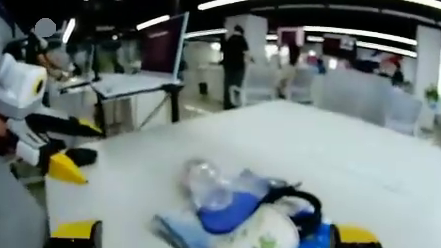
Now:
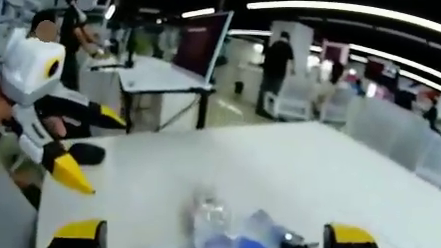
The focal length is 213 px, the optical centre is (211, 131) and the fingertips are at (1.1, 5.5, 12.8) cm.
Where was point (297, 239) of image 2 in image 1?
[281, 183]
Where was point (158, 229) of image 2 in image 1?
[160, 200]
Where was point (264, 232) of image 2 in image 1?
[253, 184]
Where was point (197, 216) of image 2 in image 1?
[191, 181]
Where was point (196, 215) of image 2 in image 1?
[190, 181]
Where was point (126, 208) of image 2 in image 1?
[127, 190]
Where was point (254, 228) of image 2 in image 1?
[243, 183]
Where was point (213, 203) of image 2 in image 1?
[203, 163]
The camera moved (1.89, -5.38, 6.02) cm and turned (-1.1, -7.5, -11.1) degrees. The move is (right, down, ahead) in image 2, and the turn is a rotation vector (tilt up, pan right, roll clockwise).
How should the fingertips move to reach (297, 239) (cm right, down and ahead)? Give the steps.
Same point in image 1: (281, 183)
Lens distortion: too large to triangulate
Depth by eye ≈ 27.7 cm
Right of the camera ≈ 13.2 cm
Down from the camera ≈ 16.6 cm
Offset = (right, down, depth) - fingertips = (13.2, 16.6, 27.7) - (1.1, 5.5, 12.8) = (12.1, 11.1, 14.9) cm
Between the fingers? no
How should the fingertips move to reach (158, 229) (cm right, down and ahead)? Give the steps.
Same point in image 1: (160, 200)
Lens distortion: too large to triangulate
Depth by eye ≈ 29.2 cm
Right of the camera ≈ -8.1 cm
Down from the camera ≈ 14.9 cm
Offset = (right, down, depth) - fingertips = (-8.1, 14.9, 29.2) - (1.1, 5.5, 12.8) = (-9.2, 9.4, 16.4) cm
Between the fingers? no
